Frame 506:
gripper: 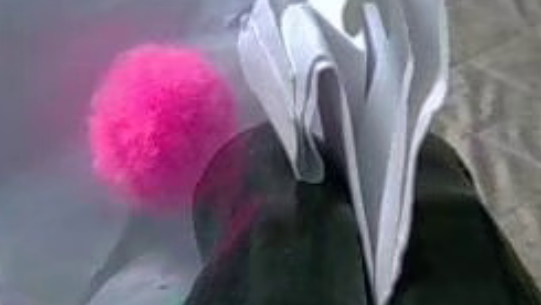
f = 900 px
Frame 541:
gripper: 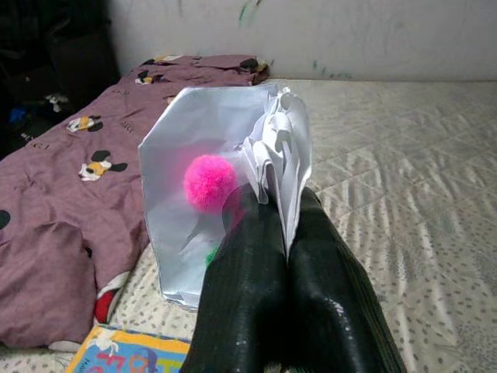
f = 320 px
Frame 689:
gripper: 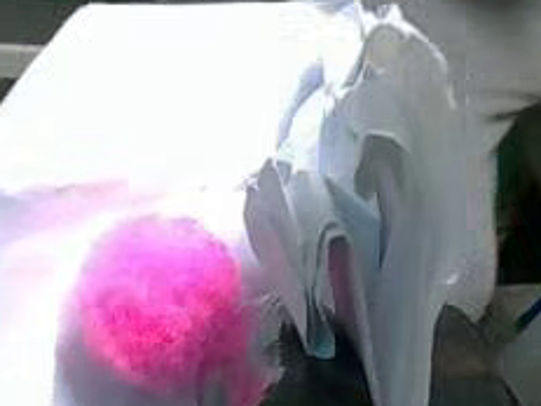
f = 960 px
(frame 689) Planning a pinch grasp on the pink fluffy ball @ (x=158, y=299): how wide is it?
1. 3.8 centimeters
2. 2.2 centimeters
2. 2.2 centimeters
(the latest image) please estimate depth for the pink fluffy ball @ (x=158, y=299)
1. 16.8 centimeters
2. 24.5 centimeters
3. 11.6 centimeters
3. 11.6 centimeters
